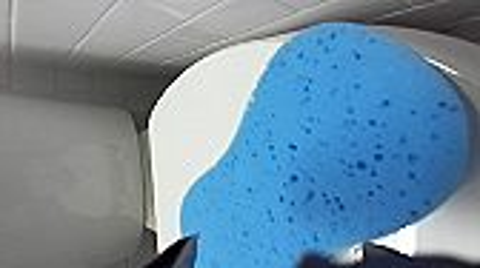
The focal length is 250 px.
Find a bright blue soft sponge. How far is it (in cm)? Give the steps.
Location: (341, 163)
Edge pixels: (244, 120), (406, 222)
Size in pixels = sqrt((406 - 244)^2 + (222 - 120)^2) = 191 px
Actual size: about 10.7 cm
Depth = focal length * actual size / size in pixels = 250 * 10.7 / 191 = 14.0 cm
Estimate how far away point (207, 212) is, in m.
0.211
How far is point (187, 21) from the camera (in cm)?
31.3
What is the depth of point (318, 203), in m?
0.142
